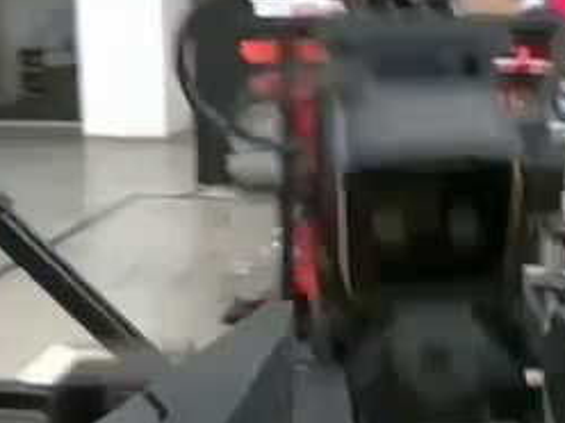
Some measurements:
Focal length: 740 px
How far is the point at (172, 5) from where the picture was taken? 522.5 cm.
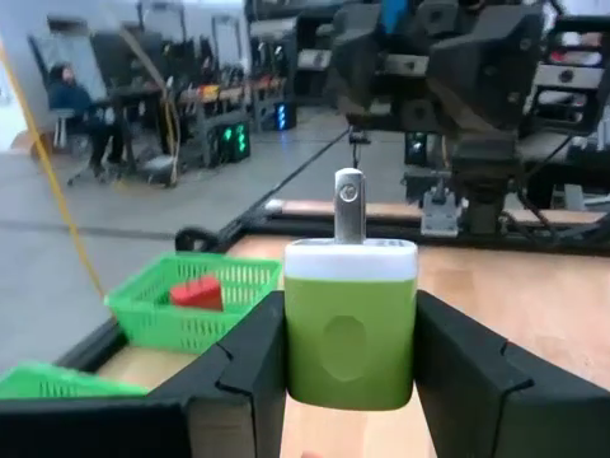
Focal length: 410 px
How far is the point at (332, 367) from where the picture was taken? 8.4 cm.
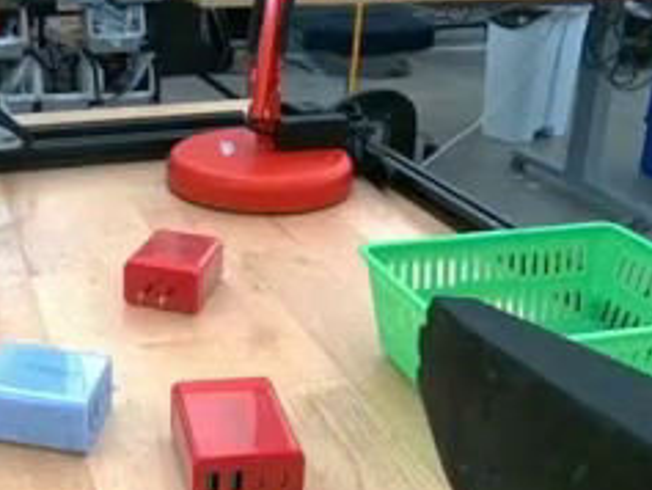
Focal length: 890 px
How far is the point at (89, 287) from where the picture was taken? 53.2 cm.
